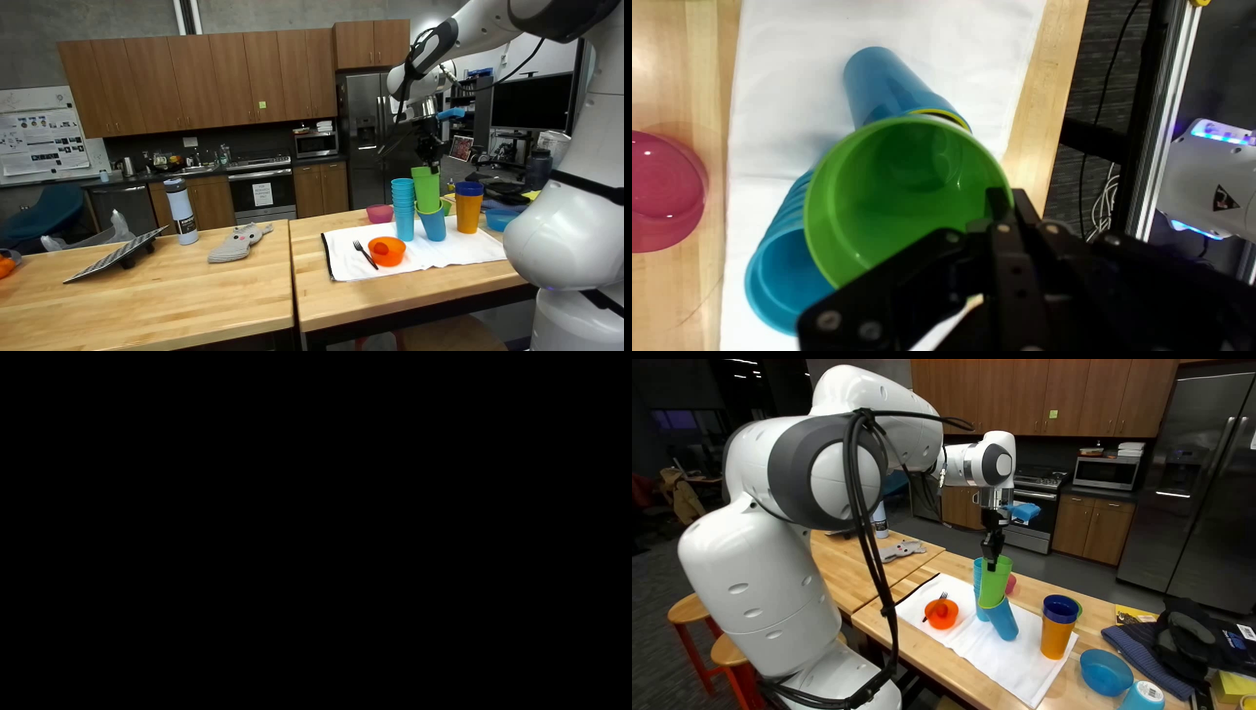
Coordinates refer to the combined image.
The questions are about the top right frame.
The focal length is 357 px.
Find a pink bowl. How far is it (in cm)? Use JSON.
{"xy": [666, 195], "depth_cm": 37.6}
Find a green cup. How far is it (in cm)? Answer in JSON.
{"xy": [866, 204], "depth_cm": 22.9}
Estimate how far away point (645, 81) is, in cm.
34.6
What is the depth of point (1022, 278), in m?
0.092
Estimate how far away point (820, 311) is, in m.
0.086
